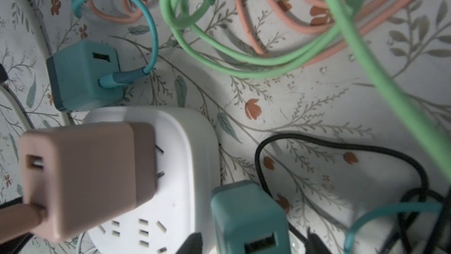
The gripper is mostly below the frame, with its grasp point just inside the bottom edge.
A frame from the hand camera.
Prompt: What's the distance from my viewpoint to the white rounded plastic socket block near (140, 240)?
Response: 131 millimeters.

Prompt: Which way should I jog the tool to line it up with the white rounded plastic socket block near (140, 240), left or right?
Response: Left.

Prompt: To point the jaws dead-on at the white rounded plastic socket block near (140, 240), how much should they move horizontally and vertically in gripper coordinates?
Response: 68 millimeters to the left; 32 millimeters down.

